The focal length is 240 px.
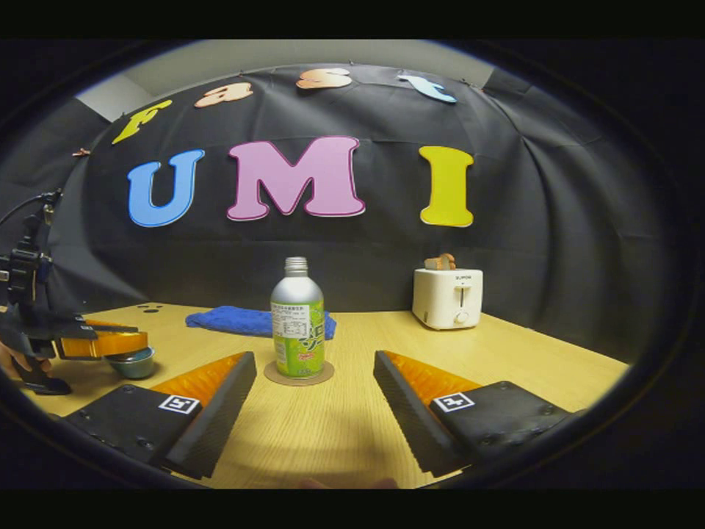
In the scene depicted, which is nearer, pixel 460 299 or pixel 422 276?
pixel 460 299

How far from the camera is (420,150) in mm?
571

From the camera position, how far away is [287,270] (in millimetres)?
280

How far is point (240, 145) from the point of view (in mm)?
528

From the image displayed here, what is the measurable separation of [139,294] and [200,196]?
0.45 m

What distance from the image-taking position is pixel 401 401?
0.10 meters

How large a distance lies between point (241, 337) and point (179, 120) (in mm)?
821

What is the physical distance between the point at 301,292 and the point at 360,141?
0.52m

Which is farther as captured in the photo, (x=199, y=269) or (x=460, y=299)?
(x=199, y=269)

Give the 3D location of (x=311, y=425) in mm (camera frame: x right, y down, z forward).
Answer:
(-33, 185, 180)

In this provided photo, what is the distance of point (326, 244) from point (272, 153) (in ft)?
1.07

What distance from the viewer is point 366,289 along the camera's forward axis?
2.172 feet

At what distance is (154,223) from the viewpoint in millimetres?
513

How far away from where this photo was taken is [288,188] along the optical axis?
1.871ft

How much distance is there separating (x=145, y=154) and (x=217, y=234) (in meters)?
0.45

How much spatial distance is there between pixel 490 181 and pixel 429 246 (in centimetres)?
32.3

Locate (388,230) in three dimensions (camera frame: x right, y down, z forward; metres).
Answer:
(0.099, -0.105, 0.624)

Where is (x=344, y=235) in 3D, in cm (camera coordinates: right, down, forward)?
(-1.9, -8.8, 61.8)

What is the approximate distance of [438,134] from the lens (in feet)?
1.85

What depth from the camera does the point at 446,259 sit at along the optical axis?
55.6cm
